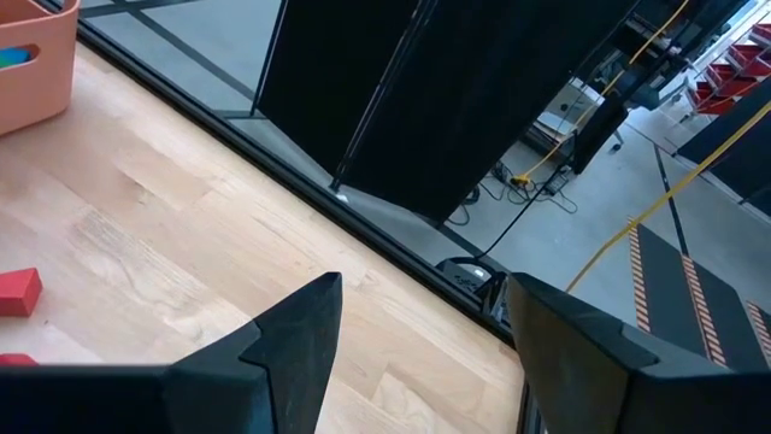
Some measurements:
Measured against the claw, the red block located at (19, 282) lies left.
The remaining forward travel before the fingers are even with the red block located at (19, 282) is 0.145 m.
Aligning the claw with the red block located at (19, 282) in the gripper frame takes 0.275 m left and 0.084 m down.
